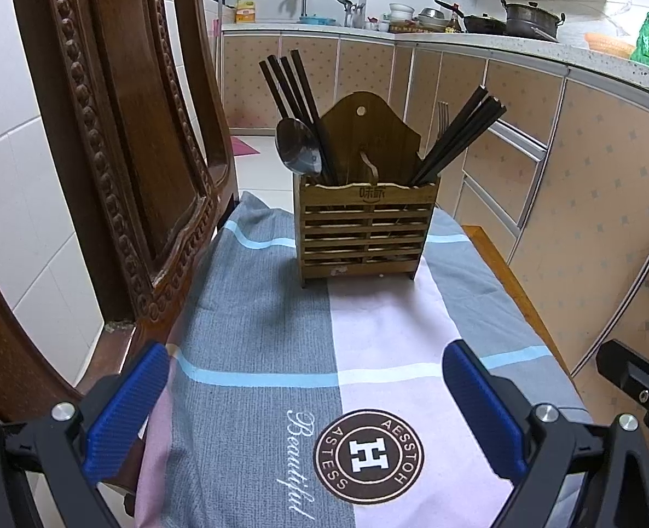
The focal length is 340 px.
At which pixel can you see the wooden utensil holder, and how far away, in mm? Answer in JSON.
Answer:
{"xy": [368, 233], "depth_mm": 346}

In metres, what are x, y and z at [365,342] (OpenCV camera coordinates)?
(0.040, 0.076, 0.319)

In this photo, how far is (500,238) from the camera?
0.930 meters

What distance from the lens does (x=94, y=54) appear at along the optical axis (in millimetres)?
141

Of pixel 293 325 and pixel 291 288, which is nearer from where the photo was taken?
pixel 293 325

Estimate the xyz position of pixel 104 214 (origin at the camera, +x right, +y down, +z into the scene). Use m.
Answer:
(-0.129, -0.027, 0.166)

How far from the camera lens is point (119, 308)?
18.7cm

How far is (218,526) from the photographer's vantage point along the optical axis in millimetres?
169

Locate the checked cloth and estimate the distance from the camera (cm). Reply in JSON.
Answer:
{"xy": [266, 337], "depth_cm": 31.6}

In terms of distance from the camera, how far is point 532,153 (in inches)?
28.83

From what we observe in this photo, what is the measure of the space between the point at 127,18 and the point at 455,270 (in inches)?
16.91

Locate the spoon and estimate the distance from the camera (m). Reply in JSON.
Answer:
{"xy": [299, 145], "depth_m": 0.261}

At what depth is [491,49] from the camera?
0.849 meters

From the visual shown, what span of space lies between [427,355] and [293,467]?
0.162 meters

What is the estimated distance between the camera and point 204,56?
1.068 ft

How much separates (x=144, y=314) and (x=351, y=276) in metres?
0.247

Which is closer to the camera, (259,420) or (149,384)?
(149,384)

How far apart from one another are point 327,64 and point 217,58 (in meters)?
0.732

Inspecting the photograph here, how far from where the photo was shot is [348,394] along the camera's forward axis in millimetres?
272

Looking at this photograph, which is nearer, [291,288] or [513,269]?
[291,288]
